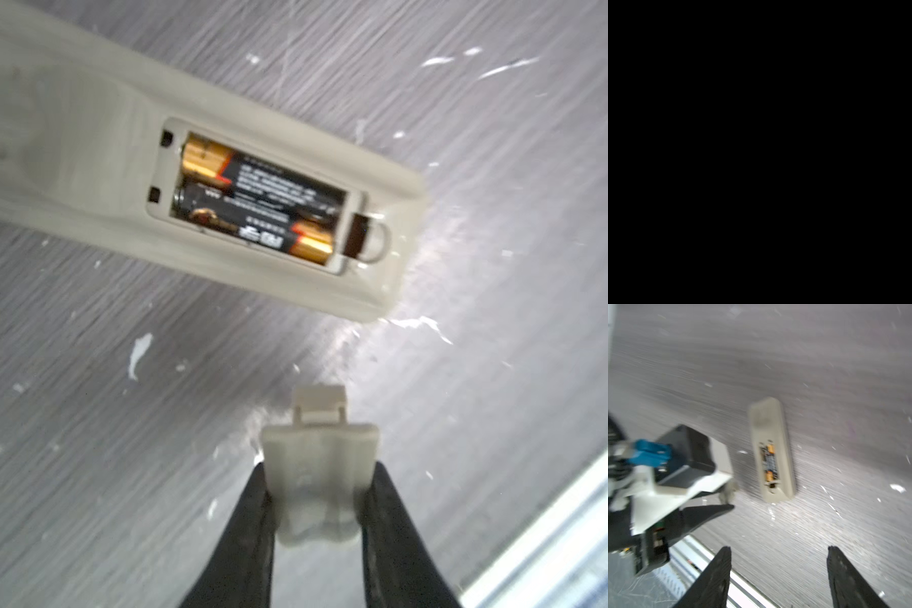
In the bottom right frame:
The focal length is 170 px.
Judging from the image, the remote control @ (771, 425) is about 13.2 centimeters long.
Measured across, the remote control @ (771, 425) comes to 5.1 centimeters.
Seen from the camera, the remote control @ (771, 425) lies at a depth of 22.7 centimeters.
